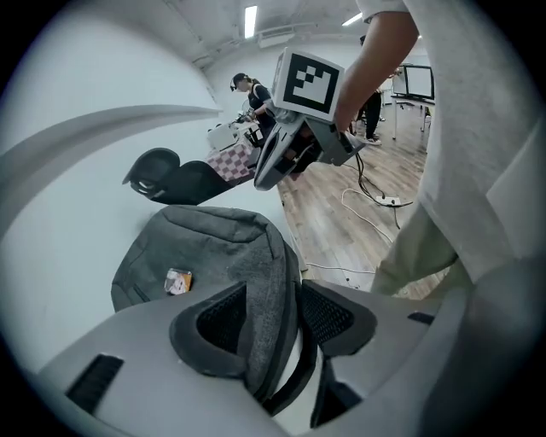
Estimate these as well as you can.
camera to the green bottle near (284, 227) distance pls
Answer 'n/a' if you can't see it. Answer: n/a
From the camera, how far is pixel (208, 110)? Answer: 209.4 centimetres
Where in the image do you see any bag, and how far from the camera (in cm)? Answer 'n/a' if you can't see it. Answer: (208, 240), 20.8 centimetres
